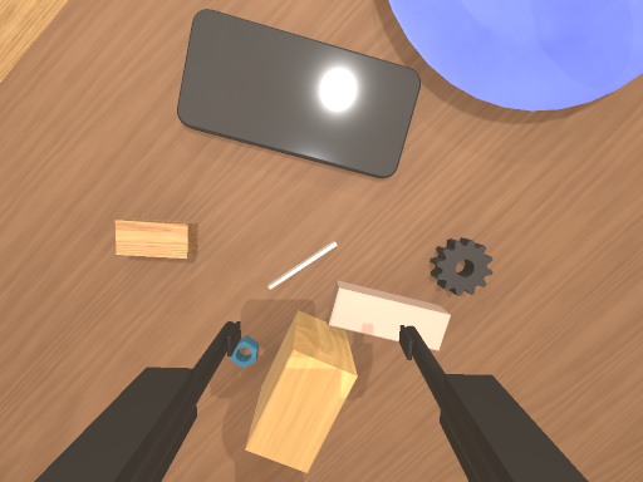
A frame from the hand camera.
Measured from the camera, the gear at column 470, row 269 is 9 inches away.
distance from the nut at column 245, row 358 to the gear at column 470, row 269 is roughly 7 inches
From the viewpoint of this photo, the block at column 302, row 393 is 7 inches away.
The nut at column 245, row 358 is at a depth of 9 inches.
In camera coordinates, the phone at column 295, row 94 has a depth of 8 inches.
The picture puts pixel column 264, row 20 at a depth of 8 inches.
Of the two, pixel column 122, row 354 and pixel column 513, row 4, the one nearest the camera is pixel column 513, row 4.
